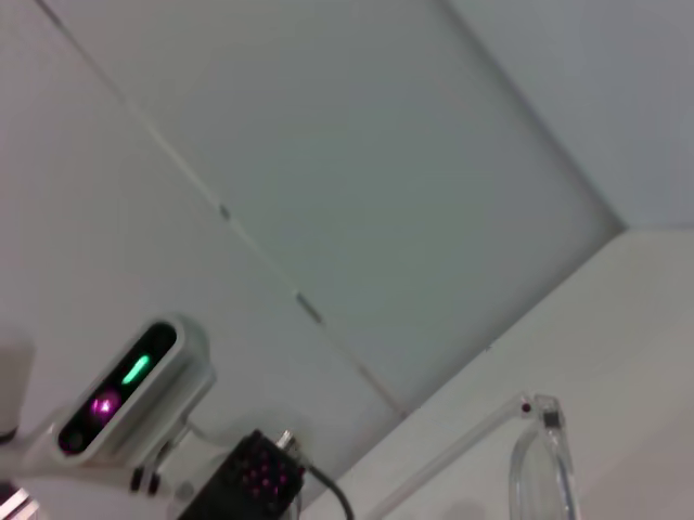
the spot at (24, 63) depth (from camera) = 68.9 centimetres.
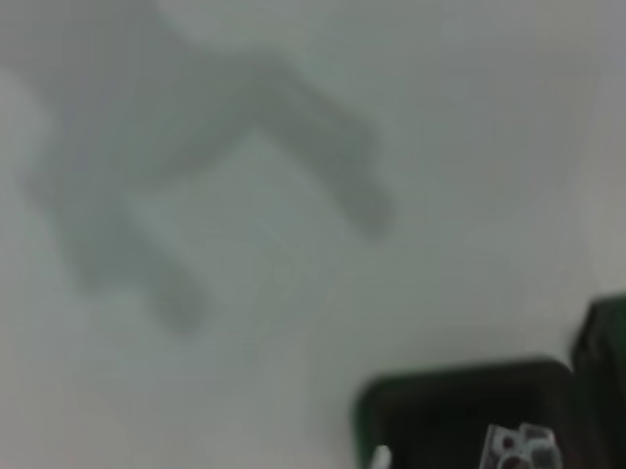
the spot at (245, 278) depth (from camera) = 30.2 centimetres.
